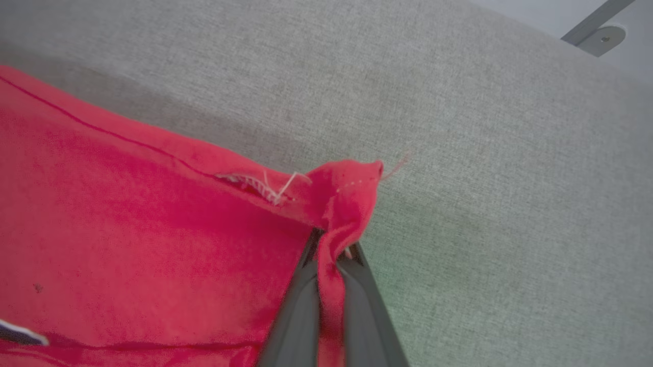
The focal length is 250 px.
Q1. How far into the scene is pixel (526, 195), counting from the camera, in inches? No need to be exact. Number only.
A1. 6

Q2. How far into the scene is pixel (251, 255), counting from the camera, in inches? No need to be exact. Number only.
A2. 5

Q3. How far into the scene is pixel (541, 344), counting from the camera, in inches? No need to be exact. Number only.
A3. 6

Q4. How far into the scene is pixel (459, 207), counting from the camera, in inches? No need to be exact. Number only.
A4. 6

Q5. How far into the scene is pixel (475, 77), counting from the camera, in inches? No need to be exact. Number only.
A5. 7

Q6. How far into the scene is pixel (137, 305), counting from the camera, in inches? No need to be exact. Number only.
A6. 5

